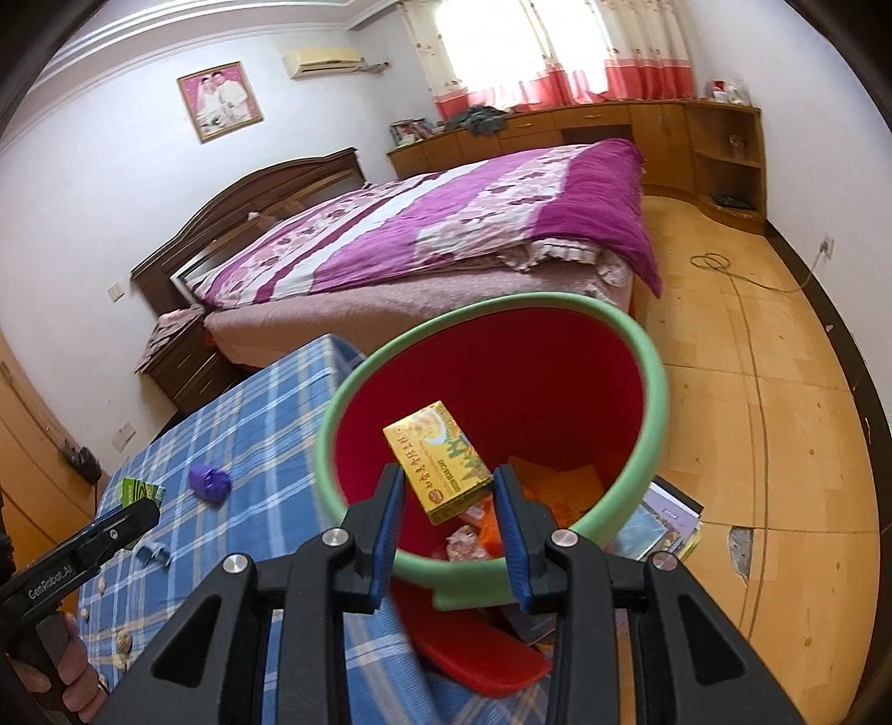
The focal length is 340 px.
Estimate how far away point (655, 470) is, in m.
0.151
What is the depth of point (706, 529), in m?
0.529
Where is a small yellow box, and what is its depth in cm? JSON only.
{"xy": [437, 468], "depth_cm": 12.0}
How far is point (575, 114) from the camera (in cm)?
189.0
